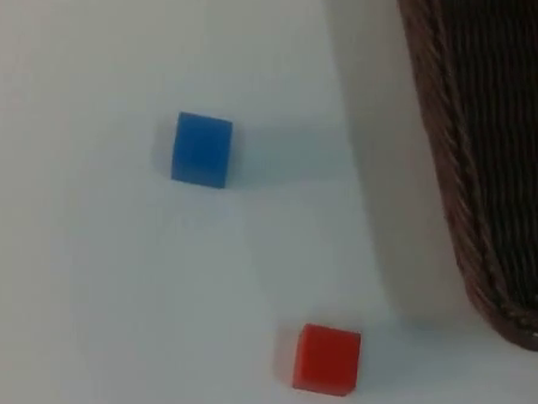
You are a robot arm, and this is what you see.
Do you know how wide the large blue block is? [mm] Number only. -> 30
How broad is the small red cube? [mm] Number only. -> 32
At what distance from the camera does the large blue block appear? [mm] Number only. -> 387
